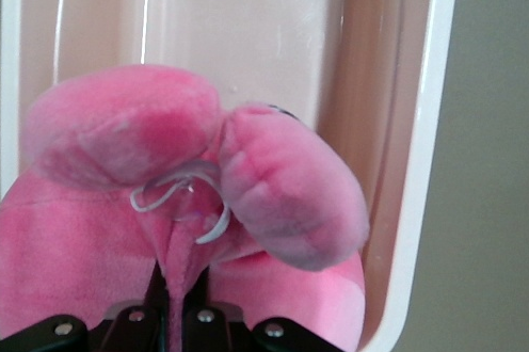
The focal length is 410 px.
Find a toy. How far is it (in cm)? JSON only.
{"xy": [146, 175], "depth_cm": 13.3}
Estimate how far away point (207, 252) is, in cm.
13.5
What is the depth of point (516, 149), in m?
0.326
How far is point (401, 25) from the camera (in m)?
0.237
